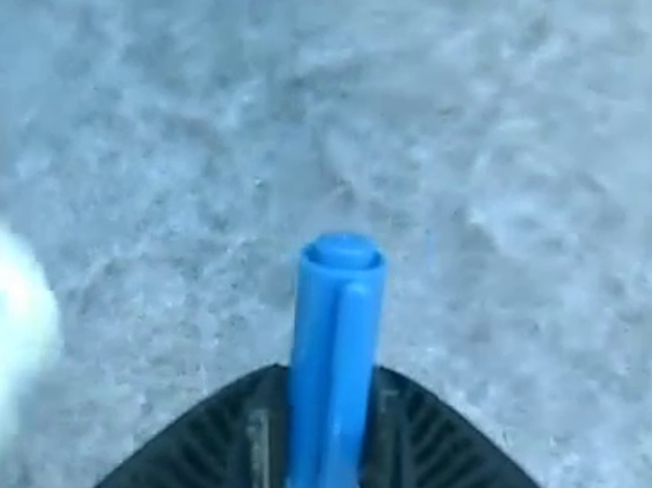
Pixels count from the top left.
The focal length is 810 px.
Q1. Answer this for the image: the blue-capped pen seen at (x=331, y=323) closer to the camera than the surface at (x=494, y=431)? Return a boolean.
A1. true

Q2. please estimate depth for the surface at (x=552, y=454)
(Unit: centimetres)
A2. Its depth is about 17.4 centimetres.

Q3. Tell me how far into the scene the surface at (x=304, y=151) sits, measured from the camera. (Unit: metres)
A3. Its depth is about 0.162 metres.

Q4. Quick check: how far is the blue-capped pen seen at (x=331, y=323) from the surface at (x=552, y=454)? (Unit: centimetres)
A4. approx 8.6 centimetres

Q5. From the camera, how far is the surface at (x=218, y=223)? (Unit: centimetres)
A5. Close to 16.7 centimetres.

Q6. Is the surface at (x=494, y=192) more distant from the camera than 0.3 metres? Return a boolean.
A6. false

